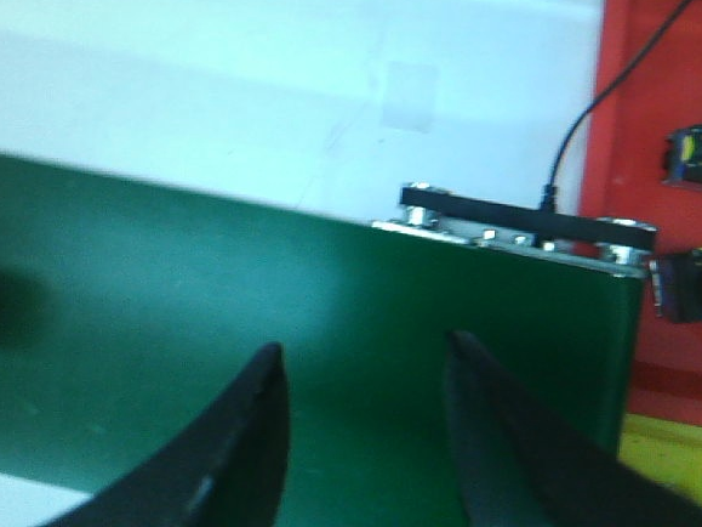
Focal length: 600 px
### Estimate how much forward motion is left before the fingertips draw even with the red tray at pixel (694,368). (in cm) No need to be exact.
18 cm

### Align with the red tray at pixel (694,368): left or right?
right

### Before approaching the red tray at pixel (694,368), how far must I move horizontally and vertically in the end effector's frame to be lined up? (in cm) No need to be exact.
right: 18 cm / down: 12 cm

